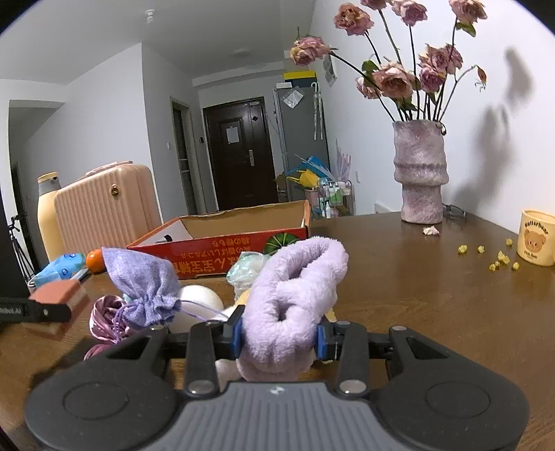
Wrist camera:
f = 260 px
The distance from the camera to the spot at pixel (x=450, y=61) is 12.6 inches.
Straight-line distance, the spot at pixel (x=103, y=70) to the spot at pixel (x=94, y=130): 32.2 inches.
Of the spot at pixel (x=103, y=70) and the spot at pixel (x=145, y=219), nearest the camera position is the spot at pixel (x=145, y=219).
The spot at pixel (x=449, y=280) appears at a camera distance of 11.7 inches.
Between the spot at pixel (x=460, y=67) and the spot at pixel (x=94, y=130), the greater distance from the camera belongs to the spot at pixel (x=94, y=130).
